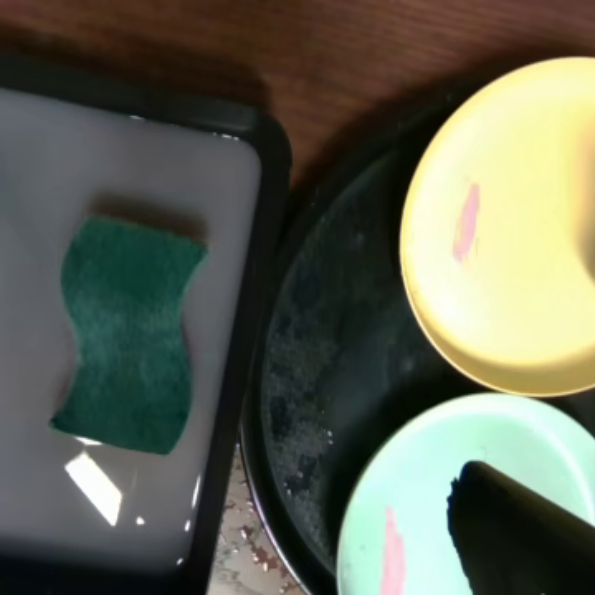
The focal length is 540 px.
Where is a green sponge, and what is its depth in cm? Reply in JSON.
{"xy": [129, 263], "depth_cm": 26.7}
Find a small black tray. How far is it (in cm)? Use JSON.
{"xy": [351, 371], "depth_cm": 31.5}
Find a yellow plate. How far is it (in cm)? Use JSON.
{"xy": [559, 228], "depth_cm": 31.5}
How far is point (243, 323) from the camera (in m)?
0.295
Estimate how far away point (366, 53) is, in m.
0.305
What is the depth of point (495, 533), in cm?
8.1
